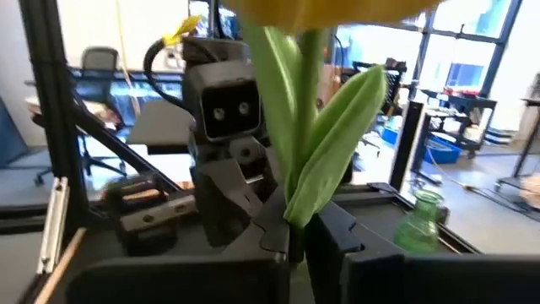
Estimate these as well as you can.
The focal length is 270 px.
[request] i need the depth for the point at (367, 42)
[reply] About 11.4 ft
[request] which one closer to camera, the point at (412, 180) or the point at (276, 116)?
[reply] The point at (276, 116)
[request] Depth comparison between the point at (80, 126) and the point at (125, 52): which is farther?
[reply] The point at (125, 52)
[request] The point at (311, 192) and the point at (34, 169): which is further from the camera?
[reply] The point at (34, 169)
[request] The point at (34, 169) and the point at (80, 126): distance?
[reply] About 8.3 ft
[request] Distance of the point at (412, 180) relative to the point at (367, 42)?
[reply] About 5.9 ft
